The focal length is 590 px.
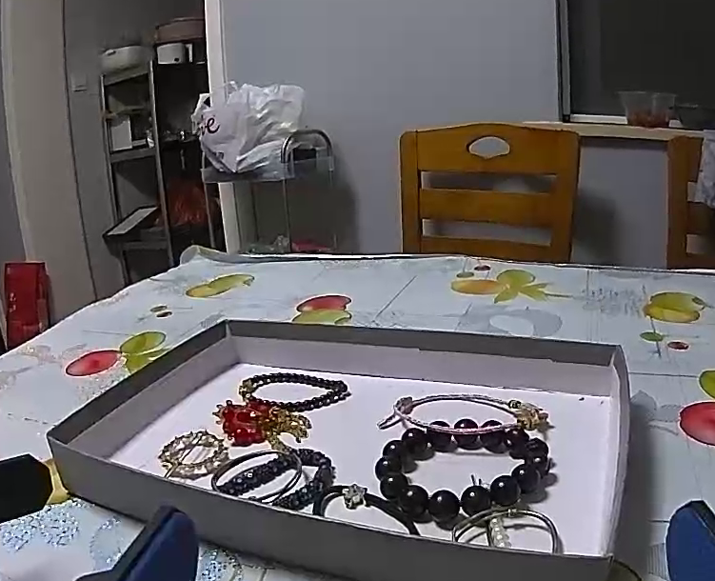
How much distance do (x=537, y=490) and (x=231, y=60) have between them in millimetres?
1582

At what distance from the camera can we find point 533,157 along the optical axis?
3.958ft

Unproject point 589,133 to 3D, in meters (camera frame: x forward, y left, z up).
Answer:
(1.235, -0.519, 0.369)

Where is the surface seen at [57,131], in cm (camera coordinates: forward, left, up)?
(232.4, 135.3, 73.0)

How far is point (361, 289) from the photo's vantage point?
62.6 centimetres

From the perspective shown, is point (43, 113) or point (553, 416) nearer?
point (553, 416)

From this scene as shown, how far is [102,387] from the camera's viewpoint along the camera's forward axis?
0.442 meters

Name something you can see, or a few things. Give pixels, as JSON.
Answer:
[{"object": "black bead bracelet", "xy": [465, 466]}]

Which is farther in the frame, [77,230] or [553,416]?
[77,230]

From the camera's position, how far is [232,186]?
1.681 m

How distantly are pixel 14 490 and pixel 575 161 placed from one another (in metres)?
1.192

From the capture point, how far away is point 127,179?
2.717m

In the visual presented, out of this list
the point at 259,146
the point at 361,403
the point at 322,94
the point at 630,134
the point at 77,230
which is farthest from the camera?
the point at 77,230

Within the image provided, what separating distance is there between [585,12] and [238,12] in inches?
36.85

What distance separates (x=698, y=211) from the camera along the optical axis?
3.473ft

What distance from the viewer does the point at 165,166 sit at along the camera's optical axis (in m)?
2.569

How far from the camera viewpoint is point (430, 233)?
1415mm

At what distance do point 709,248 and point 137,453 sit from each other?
3.808ft
